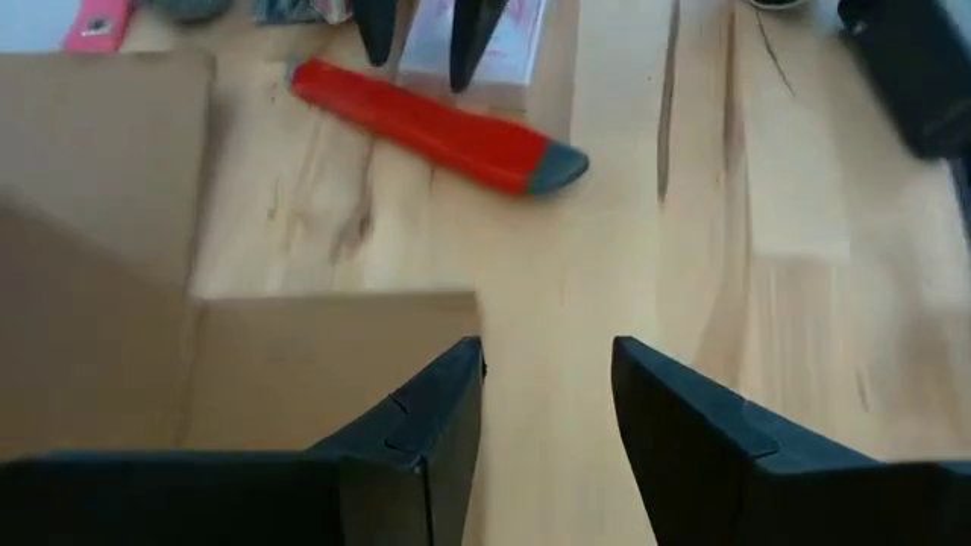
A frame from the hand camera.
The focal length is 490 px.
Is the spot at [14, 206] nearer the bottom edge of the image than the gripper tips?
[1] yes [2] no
2
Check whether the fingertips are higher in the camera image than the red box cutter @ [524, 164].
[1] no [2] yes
1
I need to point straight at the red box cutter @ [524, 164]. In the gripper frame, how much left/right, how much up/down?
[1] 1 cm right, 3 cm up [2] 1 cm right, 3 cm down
1
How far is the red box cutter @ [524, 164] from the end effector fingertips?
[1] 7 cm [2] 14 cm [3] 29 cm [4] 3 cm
2
